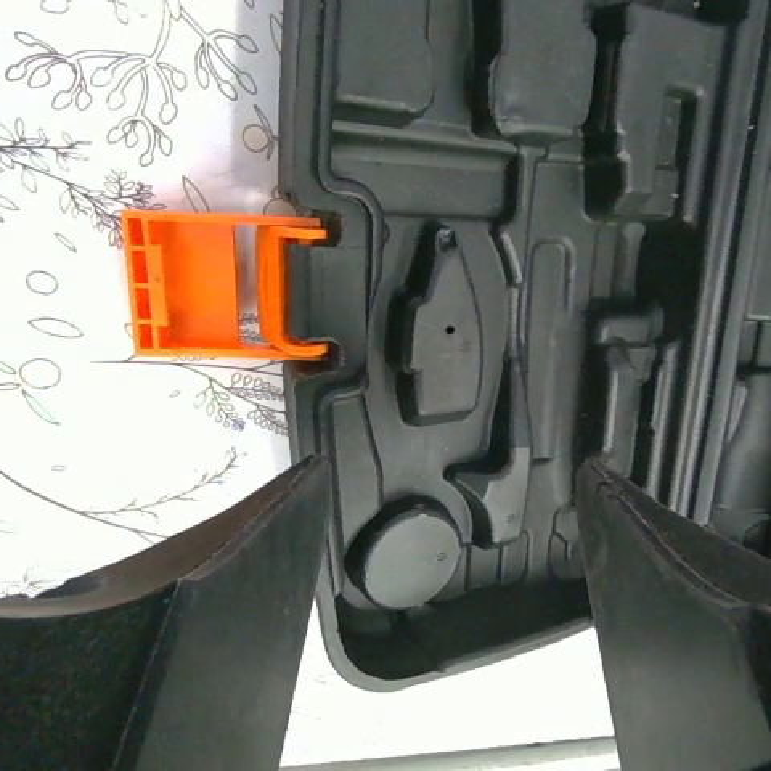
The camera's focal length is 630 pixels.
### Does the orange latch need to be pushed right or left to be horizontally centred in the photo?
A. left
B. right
B

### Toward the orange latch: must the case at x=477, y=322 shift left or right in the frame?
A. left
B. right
A

